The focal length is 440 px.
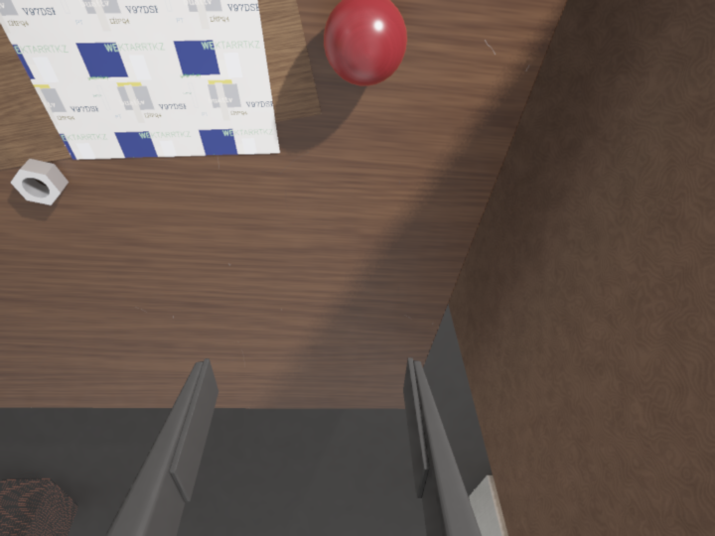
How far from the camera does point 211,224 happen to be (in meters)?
0.517

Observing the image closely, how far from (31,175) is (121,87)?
5.32 inches

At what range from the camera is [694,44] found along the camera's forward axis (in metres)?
0.414

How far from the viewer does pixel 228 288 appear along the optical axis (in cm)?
59.6

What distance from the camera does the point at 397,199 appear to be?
1.656ft

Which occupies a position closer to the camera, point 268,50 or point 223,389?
point 268,50

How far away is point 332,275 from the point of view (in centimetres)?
58.9

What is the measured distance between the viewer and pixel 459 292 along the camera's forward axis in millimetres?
1022

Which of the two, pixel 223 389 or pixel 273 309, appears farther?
pixel 223 389

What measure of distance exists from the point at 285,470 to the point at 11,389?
2.207 metres

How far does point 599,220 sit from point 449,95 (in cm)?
26.4

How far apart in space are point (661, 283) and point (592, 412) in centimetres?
19.0

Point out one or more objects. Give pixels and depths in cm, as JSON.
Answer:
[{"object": "nut", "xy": [35, 187], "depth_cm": 45.7}, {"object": "ball", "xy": [364, 41], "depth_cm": 32.1}]

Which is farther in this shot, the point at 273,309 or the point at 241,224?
the point at 273,309

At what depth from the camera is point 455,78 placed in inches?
16.14

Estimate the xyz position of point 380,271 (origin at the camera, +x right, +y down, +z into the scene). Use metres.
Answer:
(0.031, 0.005, 0.588)

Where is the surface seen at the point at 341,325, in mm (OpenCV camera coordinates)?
(-25, 87, 667)

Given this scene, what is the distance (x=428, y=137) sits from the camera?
45.1 centimetres
